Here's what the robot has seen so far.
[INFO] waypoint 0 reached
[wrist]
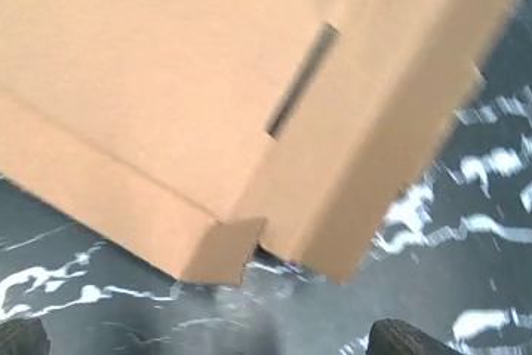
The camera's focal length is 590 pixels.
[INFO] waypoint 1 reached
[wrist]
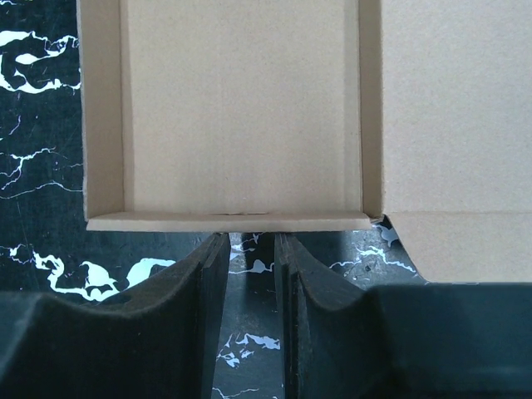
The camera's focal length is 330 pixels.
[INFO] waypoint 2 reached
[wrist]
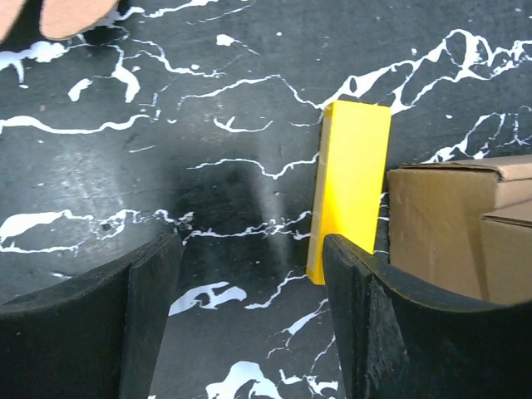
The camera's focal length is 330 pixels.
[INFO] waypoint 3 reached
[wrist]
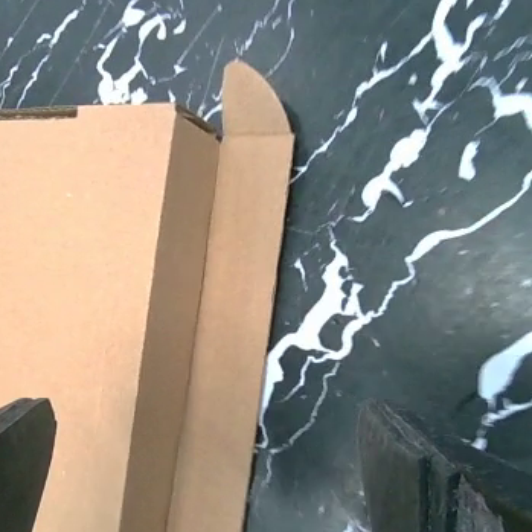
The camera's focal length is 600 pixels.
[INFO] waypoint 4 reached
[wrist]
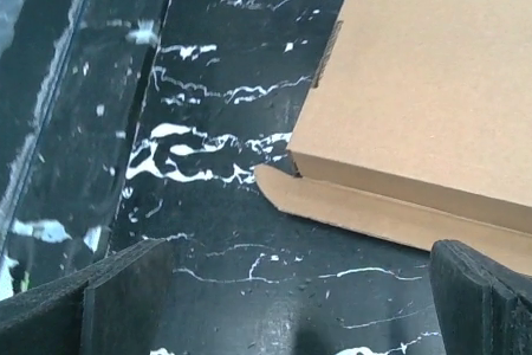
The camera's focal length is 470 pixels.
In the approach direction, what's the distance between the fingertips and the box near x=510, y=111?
102 mm.

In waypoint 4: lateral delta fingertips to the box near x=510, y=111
107 mm right.

